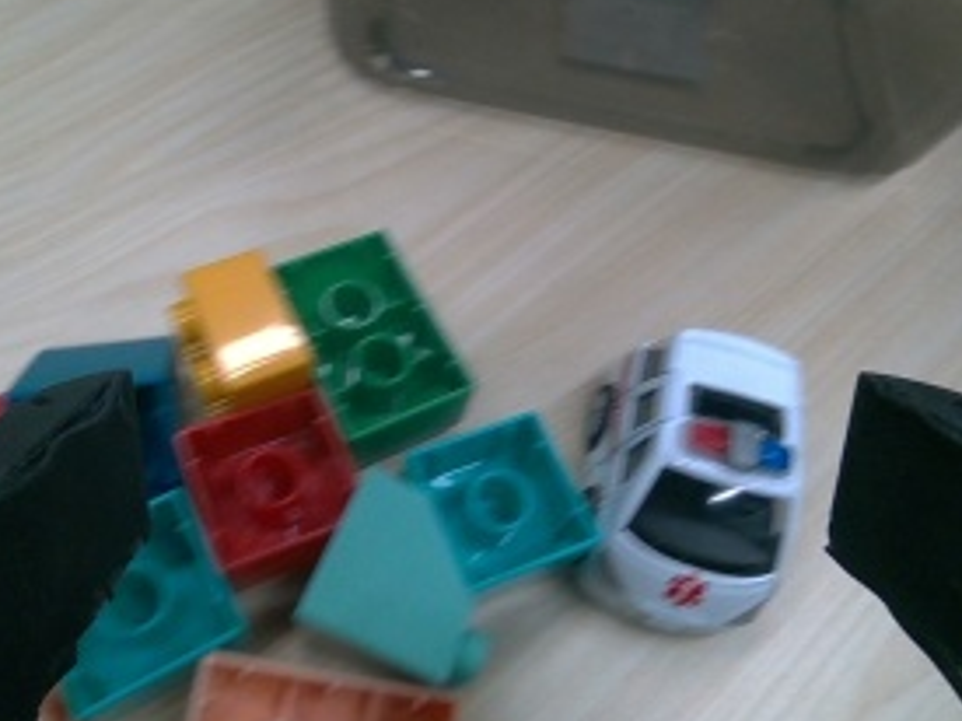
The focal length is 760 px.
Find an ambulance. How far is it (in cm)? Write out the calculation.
Position in the image: (701, 477)
Endpoints: (694, 330), (694, 631)
Apparent span = 631 − 330 = 301 px
Physical span ≈ 6.5 cm
Distance from the camera = focal length × physical span / apparent span = 760 × 6.5 / 301 = 16.4 cm
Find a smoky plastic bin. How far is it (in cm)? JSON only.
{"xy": [708, 36], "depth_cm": 20.4}
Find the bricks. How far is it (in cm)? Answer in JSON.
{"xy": [278, 470], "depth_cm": 16.1}
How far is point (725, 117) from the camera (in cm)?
22.9
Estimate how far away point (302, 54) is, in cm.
24.9
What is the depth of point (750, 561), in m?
0.151
